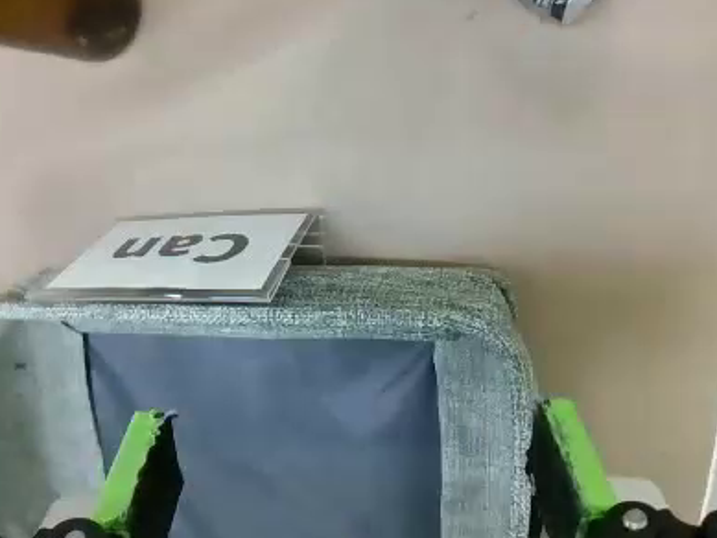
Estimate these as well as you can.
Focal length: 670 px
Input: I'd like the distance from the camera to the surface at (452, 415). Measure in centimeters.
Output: 31.6 cm
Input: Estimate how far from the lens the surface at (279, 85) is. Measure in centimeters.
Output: 31.9 cm
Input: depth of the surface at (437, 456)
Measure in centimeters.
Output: 32.5 cm
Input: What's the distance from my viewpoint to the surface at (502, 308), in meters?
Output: 0.278 m
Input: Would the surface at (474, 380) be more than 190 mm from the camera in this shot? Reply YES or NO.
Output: YES
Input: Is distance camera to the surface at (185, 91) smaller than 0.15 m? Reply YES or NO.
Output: NO
